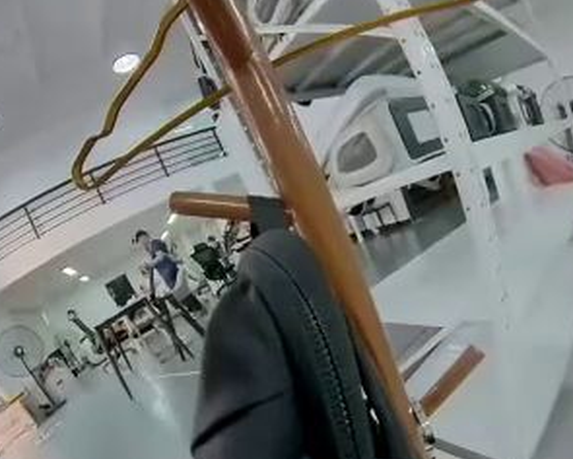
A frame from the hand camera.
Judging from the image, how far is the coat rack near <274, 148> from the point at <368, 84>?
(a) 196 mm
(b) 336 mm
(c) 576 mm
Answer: (c) 576 mm
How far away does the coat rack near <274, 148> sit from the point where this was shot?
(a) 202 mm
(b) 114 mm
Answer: (a) 202 mm
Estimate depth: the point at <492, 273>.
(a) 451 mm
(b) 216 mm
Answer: (a) 451 mm
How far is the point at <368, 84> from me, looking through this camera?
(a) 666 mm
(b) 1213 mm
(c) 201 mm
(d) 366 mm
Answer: (a) 666 mm
